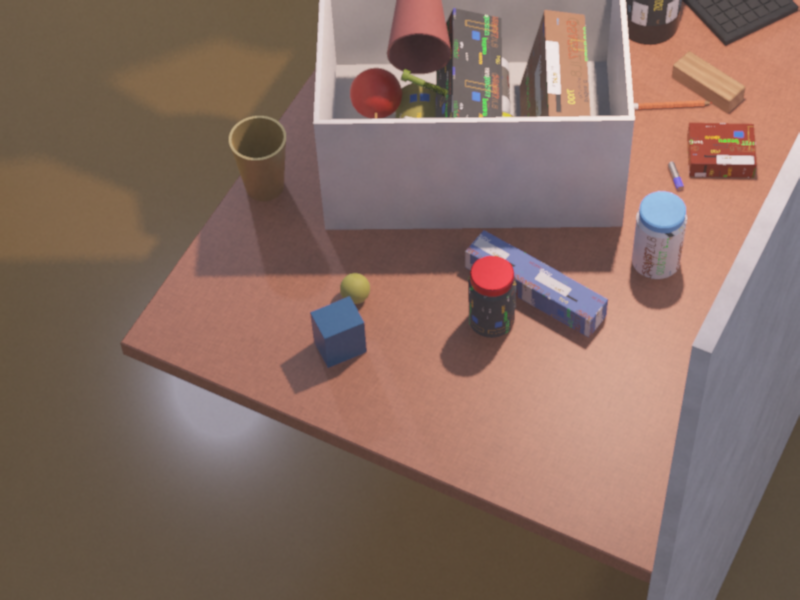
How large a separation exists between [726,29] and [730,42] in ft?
0.064

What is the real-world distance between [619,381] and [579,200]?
0.256 m

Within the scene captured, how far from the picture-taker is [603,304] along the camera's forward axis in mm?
2364

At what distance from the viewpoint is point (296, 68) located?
358.0cm

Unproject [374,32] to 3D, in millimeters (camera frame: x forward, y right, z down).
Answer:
(2604, -36, -376)

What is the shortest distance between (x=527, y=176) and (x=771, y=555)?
90.3 cm

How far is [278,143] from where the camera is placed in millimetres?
2496

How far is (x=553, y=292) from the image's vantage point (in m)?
2.377

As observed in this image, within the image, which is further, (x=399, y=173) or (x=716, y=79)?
(x=716, y=79)

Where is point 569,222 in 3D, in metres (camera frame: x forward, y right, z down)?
(2.476, 0.227, -0.104)

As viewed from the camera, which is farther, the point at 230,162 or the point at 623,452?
the point at 230,162

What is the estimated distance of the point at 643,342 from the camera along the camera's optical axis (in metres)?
2.375

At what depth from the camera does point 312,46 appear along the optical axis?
142.18 inches

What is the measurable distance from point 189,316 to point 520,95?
1.867 feet

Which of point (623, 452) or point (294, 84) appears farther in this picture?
point (294, 84)

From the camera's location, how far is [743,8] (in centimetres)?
267.9

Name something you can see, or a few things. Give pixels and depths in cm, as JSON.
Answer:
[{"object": "block", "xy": [708, 82], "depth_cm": 258.4}]

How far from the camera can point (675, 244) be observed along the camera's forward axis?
237.0 cm
